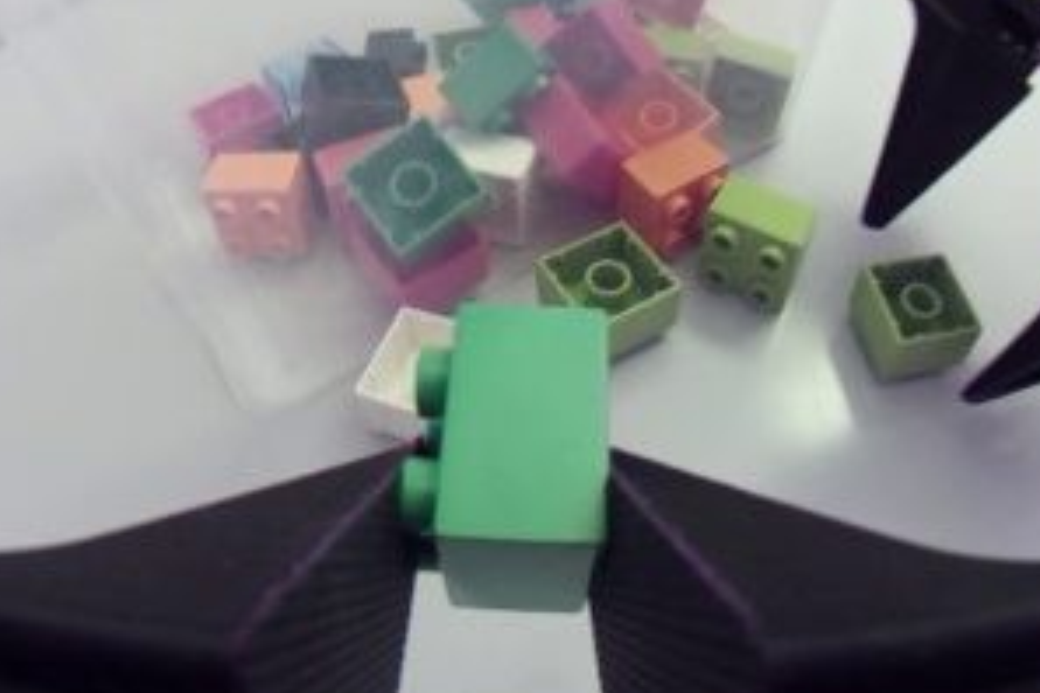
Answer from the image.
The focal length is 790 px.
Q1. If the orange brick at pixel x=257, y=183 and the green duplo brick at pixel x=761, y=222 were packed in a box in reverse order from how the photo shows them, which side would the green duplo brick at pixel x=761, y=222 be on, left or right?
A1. Left.

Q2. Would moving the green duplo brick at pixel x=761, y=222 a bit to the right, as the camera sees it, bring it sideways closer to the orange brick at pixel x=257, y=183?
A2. No.

